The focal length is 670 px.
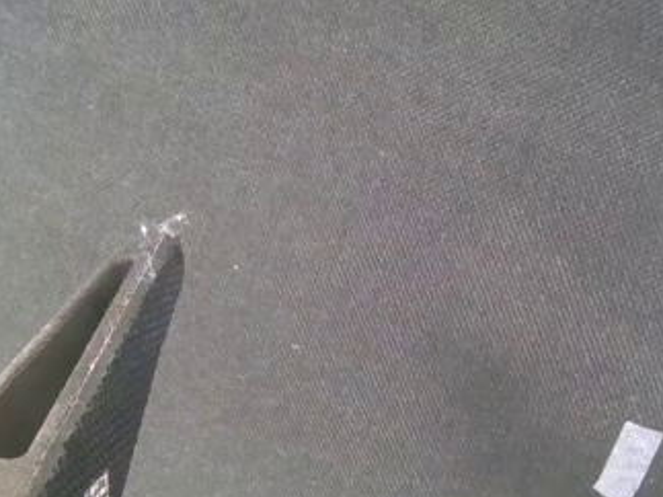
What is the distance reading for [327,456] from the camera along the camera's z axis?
0.807 feet

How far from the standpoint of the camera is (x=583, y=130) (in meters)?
0.204

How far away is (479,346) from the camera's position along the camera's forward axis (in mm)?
223

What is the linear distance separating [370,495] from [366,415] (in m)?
0.032

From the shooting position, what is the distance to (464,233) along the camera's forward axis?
217 mm

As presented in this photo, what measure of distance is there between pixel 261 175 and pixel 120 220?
0.057m

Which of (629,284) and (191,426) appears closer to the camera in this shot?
(629,284)

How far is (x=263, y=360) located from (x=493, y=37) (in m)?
0.135

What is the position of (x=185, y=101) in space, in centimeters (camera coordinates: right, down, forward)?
(-4.9, -5.0, 23.4)

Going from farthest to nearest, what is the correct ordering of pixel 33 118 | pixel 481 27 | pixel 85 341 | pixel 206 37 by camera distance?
pixel 33 118
pixel 206 37
pixel 481 27
pixel 85 341

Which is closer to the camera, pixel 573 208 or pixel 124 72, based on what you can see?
pixel 573 208

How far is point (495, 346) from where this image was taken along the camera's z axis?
8.74 inches

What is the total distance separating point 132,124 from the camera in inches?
9.45

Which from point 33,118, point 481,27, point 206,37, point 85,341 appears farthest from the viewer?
point 33,118

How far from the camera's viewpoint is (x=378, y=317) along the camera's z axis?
23.0cm

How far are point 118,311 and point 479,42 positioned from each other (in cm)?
14.6

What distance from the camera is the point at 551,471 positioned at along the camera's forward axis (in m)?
0.225

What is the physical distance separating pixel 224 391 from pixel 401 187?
102 mm

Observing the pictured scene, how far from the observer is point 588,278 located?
0.693 feet

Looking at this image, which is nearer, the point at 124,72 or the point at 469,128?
the point at 469,128

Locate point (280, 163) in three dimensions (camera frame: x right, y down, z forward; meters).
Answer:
(-0.017, -0.028, 0.229)

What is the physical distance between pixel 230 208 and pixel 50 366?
14.2 centimetres

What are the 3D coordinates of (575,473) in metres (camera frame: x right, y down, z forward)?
(0.085, 0.078, 0.223)
